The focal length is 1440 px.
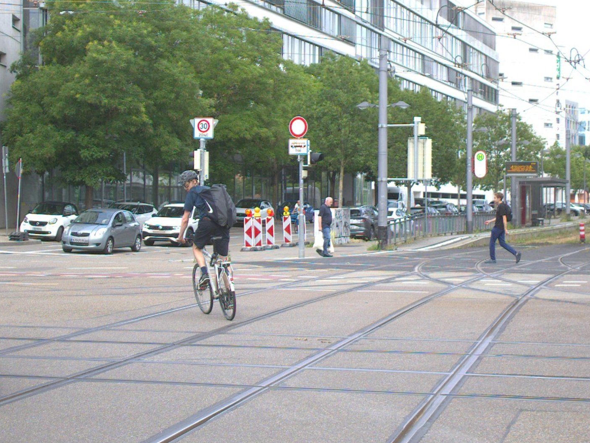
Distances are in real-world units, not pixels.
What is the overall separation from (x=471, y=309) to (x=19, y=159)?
37.5 meters

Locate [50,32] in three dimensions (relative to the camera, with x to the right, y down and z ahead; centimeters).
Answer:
(-1028, -789, 6047)

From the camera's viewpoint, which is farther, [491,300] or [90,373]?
[491,300]

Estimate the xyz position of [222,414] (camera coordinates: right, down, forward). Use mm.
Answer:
(-521, 1381, 10423)

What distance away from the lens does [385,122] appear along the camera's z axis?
195 ft

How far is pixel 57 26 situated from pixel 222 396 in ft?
167

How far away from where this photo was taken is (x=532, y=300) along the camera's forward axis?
23.0 meters

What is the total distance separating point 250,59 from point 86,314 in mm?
51117

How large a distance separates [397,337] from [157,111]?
1682 inches

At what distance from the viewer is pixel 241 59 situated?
6977 cm

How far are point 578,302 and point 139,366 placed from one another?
11.1 meters

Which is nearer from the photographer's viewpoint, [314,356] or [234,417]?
[234,417]

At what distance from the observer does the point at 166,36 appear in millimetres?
58541

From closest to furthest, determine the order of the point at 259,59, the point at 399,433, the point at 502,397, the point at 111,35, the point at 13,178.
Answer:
the point at 399,433, the point at 502,397, the point at 111,35, the point at 13,178, the point at 259,59

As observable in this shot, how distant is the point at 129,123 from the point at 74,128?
2603mm

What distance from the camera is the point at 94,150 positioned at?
5995 cm

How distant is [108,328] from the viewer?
1745 cm

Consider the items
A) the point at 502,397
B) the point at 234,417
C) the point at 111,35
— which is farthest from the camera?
the point at 111,35

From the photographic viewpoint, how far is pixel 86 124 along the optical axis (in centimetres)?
6272

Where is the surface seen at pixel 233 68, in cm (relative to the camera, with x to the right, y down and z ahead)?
(-297, -736, 6965)

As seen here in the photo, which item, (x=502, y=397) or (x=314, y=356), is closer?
(x=502, y=397)

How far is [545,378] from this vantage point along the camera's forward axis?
1277 cm

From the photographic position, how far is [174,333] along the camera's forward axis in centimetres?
1668
